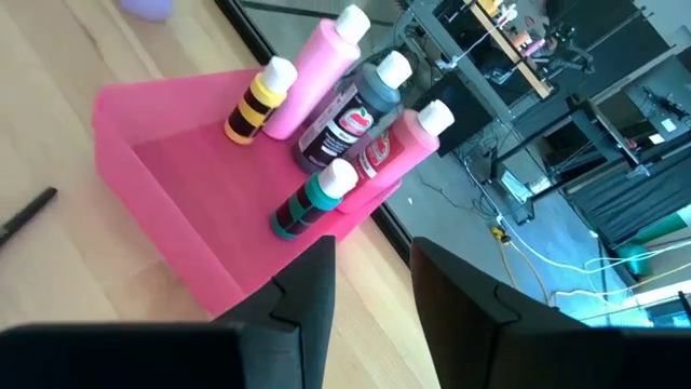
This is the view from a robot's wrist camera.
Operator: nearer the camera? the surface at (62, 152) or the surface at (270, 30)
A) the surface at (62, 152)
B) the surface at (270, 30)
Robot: A)
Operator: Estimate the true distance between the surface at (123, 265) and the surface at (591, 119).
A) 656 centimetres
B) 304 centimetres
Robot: B)
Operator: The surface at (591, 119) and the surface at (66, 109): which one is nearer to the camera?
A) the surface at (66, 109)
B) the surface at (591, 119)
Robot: A)
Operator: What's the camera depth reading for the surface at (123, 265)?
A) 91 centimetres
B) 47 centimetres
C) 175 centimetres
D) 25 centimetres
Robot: D)
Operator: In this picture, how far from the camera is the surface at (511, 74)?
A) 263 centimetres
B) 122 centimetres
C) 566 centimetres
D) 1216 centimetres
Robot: A)
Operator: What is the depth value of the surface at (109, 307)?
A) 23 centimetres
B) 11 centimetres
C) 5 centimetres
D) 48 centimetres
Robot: A)
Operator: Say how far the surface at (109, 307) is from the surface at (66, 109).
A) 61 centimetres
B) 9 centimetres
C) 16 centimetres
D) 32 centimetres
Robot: C)
